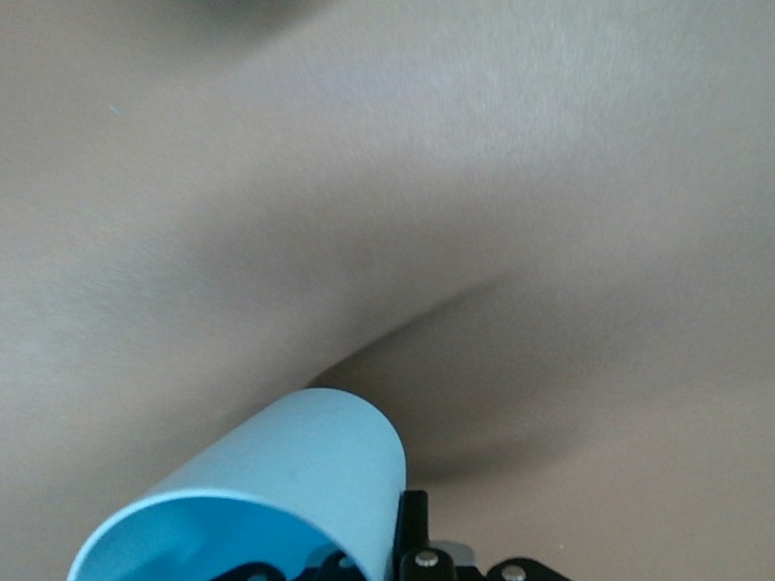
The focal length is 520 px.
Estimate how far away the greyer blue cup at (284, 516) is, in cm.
12.3
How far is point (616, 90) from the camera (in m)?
0.165
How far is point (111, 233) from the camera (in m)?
0.180
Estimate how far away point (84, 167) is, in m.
0.174
